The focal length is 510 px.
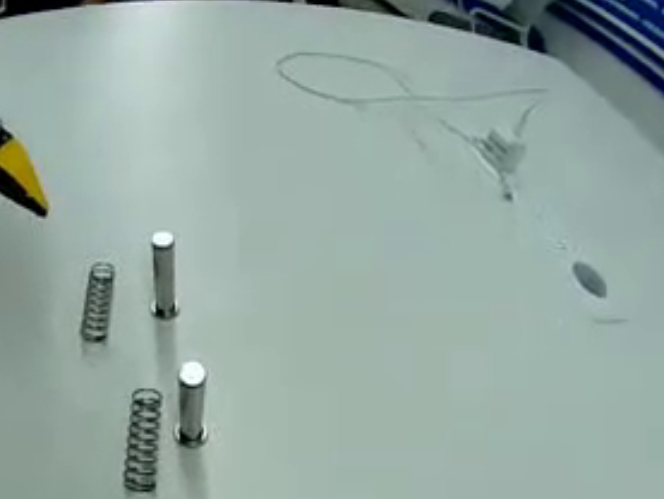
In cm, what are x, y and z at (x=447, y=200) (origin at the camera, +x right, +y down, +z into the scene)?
(10.4, -4.7, 45.4)

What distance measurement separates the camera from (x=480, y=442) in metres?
0.275

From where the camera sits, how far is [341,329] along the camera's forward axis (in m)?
0.311

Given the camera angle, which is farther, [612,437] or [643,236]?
[643,236]

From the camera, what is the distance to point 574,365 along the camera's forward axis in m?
0.344

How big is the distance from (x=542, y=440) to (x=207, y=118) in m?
0.395

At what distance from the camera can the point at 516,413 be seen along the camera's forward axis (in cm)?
29.7

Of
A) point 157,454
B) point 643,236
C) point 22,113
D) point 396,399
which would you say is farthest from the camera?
point 643,236

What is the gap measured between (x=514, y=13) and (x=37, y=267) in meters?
2.734

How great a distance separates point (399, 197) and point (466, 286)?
0.342 feet

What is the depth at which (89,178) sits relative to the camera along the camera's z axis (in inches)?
14.52

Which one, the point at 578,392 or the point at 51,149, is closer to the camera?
the point at 578,392

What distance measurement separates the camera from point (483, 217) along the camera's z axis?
0.451 meters

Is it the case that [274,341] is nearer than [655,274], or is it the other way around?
[274,341]

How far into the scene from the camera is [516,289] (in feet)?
1.274

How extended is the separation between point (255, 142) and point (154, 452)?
30.1cm

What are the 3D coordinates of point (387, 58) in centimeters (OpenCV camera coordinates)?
(8.5, -28.3, 70.9)

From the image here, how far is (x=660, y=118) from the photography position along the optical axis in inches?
74.23

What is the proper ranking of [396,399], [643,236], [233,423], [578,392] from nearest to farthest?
[233,423] < [396,399] < [578,392] < [643,236]

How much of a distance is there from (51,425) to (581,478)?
0.318m

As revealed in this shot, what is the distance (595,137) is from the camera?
29.17 inches

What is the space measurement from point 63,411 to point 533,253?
0.390m

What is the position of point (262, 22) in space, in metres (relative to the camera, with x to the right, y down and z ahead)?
(-0.094, -0.356, 0.726)
